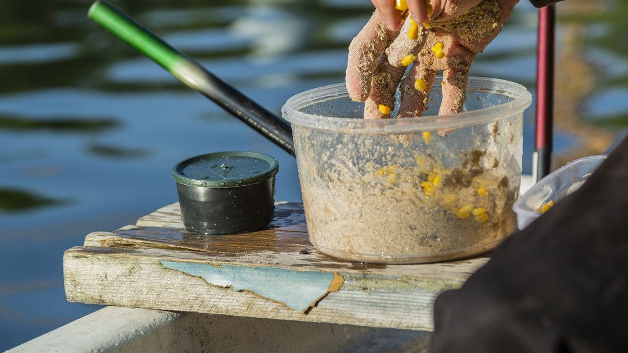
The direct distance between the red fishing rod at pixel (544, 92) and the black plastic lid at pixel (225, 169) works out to 14.5 inches.
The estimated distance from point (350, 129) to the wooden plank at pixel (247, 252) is 5.4 inches.
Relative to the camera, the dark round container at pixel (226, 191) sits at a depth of 45.3 inches.
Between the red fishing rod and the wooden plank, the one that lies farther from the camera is the red fishing rod.
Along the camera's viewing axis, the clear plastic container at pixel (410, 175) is 41.2 inches out.
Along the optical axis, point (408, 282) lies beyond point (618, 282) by 10.2 inches.
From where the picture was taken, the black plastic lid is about 46.6 inches away.
